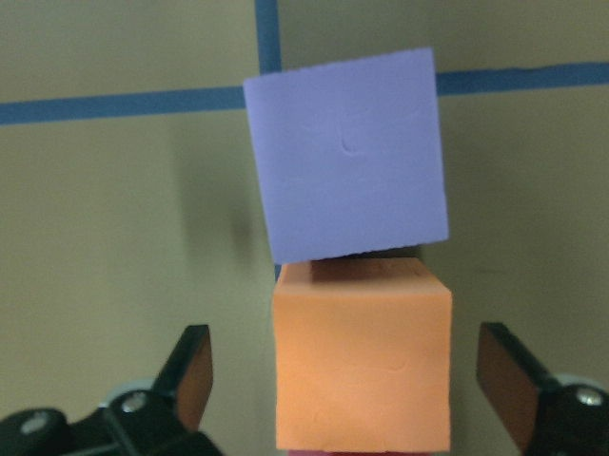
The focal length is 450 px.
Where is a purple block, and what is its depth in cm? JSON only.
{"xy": [345, 132], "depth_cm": 13.7}
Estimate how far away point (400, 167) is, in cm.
13.8
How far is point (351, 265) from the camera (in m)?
0.184
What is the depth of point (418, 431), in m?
0.149
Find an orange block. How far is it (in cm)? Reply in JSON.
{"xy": [363, 325], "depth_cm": 14.6}
